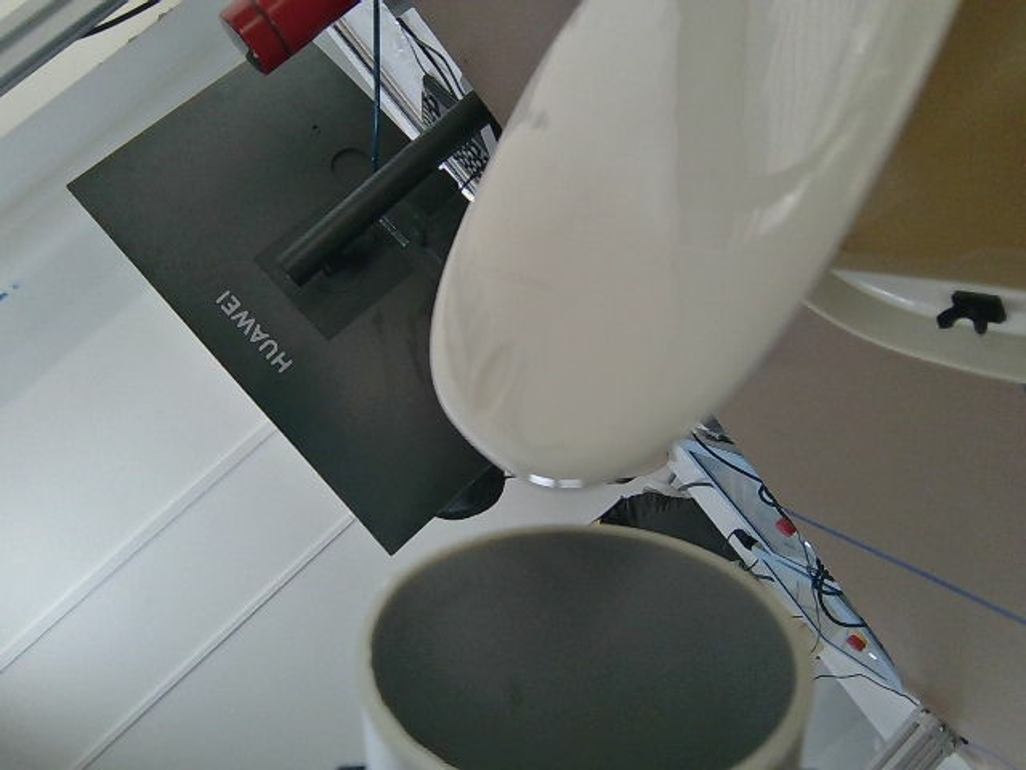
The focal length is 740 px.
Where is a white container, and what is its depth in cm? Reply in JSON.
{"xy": [593, 648], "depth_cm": 17.3}
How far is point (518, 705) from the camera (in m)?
0.173
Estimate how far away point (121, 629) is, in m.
2.431
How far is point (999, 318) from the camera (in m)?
0.167
